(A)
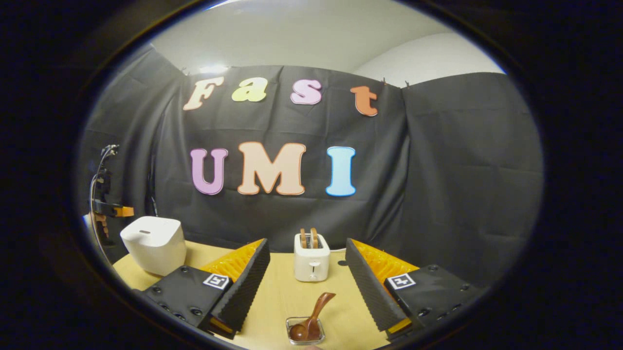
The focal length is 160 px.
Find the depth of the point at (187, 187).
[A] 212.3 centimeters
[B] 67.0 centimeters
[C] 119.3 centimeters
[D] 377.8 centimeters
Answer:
B
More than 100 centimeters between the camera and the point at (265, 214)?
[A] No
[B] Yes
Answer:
A
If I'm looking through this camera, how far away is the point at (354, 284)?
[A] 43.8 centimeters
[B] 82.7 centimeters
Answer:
A
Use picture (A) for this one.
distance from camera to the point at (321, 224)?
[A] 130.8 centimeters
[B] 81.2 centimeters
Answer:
B
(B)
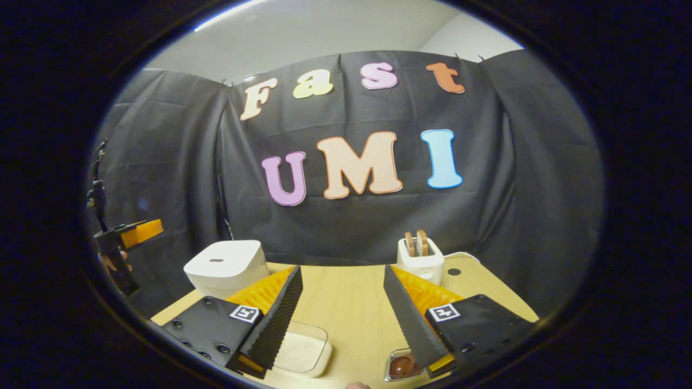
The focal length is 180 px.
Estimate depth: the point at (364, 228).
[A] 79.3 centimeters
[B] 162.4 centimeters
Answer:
A
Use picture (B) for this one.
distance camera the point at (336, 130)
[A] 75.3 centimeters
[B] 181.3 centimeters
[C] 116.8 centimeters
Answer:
A
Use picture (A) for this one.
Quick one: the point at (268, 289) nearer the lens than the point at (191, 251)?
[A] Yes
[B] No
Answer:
A
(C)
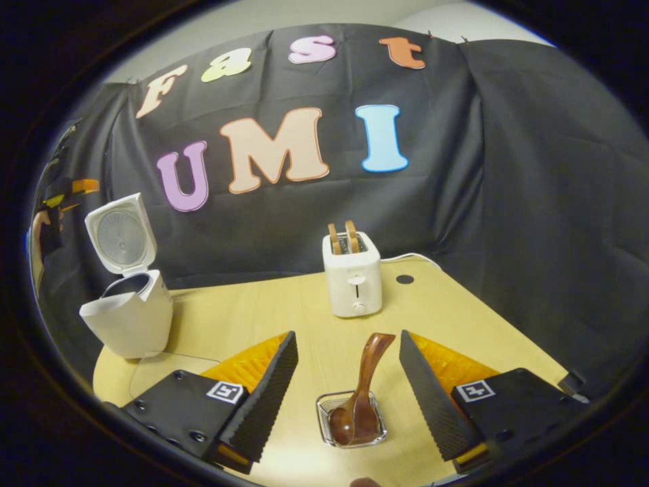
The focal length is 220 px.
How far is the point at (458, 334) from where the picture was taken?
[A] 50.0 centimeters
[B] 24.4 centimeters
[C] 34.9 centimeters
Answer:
C
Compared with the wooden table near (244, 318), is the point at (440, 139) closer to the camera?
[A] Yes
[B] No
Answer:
B
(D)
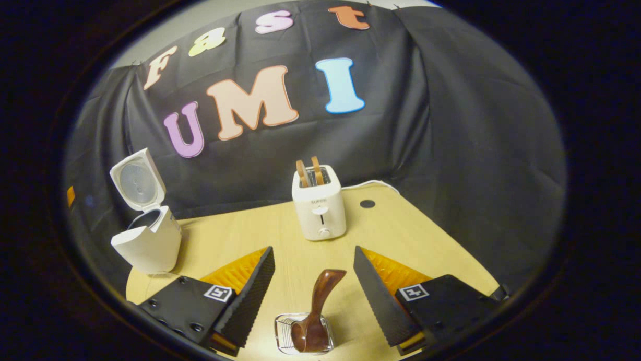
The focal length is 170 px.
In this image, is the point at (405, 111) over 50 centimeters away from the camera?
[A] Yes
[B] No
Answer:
A
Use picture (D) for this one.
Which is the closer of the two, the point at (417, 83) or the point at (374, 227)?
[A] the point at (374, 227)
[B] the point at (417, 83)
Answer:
A
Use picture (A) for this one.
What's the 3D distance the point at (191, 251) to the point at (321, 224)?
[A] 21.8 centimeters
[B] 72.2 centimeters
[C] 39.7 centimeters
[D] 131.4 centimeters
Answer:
B
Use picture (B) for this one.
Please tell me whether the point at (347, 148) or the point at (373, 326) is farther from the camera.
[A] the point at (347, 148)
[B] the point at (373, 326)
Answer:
A
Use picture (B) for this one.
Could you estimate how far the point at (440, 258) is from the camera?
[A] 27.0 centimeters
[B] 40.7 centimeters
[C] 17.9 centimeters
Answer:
B
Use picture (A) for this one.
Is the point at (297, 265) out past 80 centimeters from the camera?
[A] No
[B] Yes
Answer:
A
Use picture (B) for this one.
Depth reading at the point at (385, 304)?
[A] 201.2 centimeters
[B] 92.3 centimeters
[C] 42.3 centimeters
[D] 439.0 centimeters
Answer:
C
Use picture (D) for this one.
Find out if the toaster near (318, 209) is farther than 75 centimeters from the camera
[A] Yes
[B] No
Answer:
B
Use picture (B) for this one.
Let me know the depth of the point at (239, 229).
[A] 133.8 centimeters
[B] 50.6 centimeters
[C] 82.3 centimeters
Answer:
C
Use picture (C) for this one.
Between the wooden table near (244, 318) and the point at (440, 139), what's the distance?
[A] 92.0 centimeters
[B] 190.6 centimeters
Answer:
A
